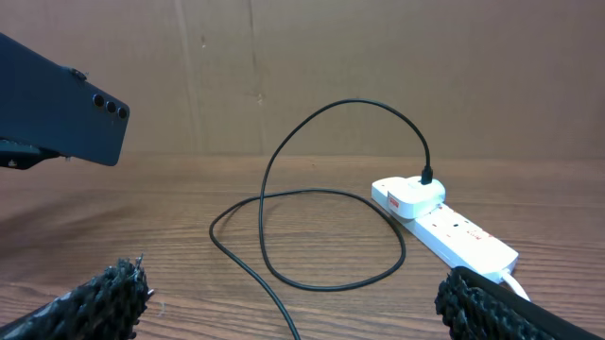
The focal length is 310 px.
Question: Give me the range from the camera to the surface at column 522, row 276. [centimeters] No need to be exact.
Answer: 32

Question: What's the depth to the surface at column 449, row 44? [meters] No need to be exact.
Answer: 0.52

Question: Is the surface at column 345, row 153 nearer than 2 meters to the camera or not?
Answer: Yes

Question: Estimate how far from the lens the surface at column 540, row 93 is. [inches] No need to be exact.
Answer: 21

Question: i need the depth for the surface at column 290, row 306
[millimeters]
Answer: 304

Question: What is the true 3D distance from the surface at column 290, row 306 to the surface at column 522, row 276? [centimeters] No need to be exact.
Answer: 25

